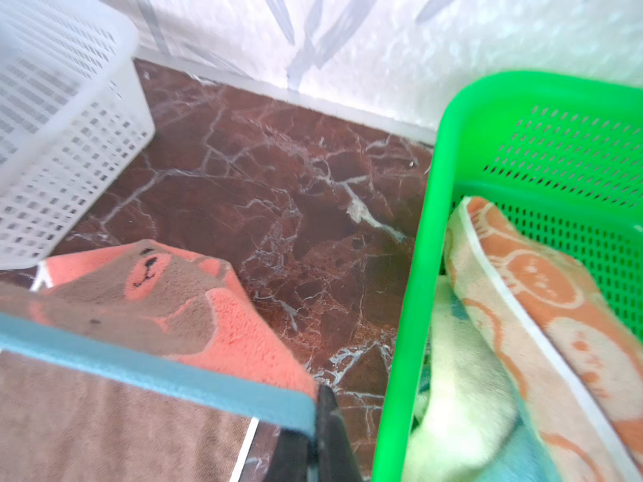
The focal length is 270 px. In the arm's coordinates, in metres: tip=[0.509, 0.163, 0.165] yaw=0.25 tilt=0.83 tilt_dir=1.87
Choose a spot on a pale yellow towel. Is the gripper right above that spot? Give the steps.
Pale yellow towel: pixel (464, 401)
Where the gripper would land: (315, 371)
Gap right in the picture ~ 0.099 m
Gap up in the picture ~ -0.015 m
Picture right, in the arm's axes = (cos(yaw), sin(yaw)) = (cos(0.25), sin(0.25)) = (0.969, 0.247)
Picture up, in the arm's axes = (-sin(yaw), cos(yaw)) = (-0.247, 0.969)
Move = gap right * picture right + gap up * picture up = 0.099 * (0.969, 0.247) + (-0.015) * (-0.247, 0.969) = (0.100, 0.010) m
New position = tip + move = (0.509, 0.163) + (0.100, 0.010) = (0.609, 0.173) m
Length of the move = sqrt(0.100**2 + 0.010**2) = 0.100 m
Lined up (within 0.02 m)? 0.100 >= 0.02, so no
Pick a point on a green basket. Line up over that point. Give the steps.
Green basket: pixel (426, 250)
Where the gripper would land: (315, 371)
Gap right in the picture ~ 0.072 m
Gap up in the picture ~ 0.069 m
Picture right, in the arm's axes = (cos(yaw), sin(yaw)) = (cos(0.25), sin(0.25)) = (0.969, 0.247)
Picture up, in the arm's axes = (-sin(yaw), cos(yaw)) = (-0.247, 0.969)
Move = gap right * picture right + gap up * picture up = 0.072 * (0.969, 0.247) + 0.069 * (-0.247, 0.969) = (0.053, 0.085) m
New position = tip + move = (0.509, 0.163) + (0.053, 0.085) = (0.562, 0.248) m
Length of the move = sqrt(0.053**2 + 0.085**2) = 0.100 m
Already lined up (within 0.02 m)? 0.100 >= 0.02, so no
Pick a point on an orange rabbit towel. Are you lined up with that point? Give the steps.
Orange rabbit towel: pixel (559, 300)
Where the gripper would land: (315, 371)
Gap right in the picture ~ 0.161 m
Gap up in the picture ~ 0.043 m
Picture right, in the arm's axes = (cos(yaw), sin(yaw)) = (cos(0.25), sin(0.25)) = (0.969, 0.247)
Picture up, in the arm's axes = (-sin(yaw), cos(yaw)) = (-0.247, 0.969)
Move = gap right * picture right + gap up * picture up = 0.161 * (0.969, 0.247) + 0.043 * (-0.247, 0.969) = (0.145, 0.081) m
New position = tip + move = (0.509, 0.163) + (0.145, 0.081) = (0.654, 0.244) m
Length of the move = sqrt(0.145**2 + 0.081**2) = 0.166 m
Lined up (within 0.02 m)? 0.166 >= 0.02, so no
